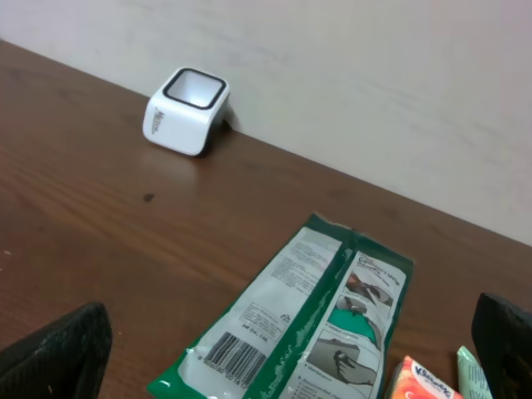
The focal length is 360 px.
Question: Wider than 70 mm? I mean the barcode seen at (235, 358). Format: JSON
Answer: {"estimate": false}

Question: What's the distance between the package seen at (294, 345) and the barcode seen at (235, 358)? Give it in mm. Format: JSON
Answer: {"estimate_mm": 48}

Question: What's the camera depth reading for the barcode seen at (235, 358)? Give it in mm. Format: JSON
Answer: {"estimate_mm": 253}

